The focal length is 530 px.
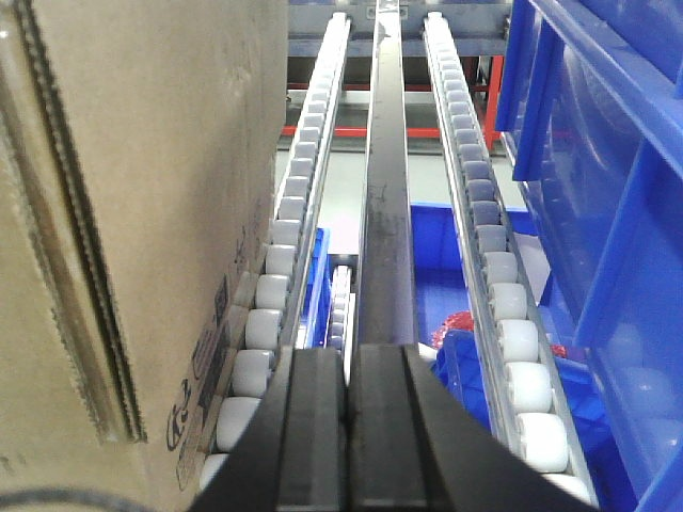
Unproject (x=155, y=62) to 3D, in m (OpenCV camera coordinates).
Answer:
(-0.050, -0.049, 0.144)

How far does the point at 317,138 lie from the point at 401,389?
51.3 centimetres

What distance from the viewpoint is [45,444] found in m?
0.168

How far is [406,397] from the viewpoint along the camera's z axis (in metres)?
0.091

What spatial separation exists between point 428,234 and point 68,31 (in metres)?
1.031

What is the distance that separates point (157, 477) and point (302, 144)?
0.413m

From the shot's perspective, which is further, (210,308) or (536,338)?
(536,338)

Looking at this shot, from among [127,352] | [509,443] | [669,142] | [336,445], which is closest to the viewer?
[336,445]

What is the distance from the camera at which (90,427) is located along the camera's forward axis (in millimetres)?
161

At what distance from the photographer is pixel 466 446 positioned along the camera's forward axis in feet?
0.241

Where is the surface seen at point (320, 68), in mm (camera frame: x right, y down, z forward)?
(-26, -253, 770)

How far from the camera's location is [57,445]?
16.8 centimetres

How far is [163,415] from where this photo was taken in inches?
7.23

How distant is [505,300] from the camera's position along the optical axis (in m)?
0.364

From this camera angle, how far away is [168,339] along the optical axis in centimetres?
18.0

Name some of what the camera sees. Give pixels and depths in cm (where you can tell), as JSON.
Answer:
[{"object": "dark metal bar", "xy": [386, 213], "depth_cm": 44.1}, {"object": "blue plastic crate wall", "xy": [608, 213]}, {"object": "box", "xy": [140, 160], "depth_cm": 13.9}]

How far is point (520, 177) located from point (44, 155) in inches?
17.34
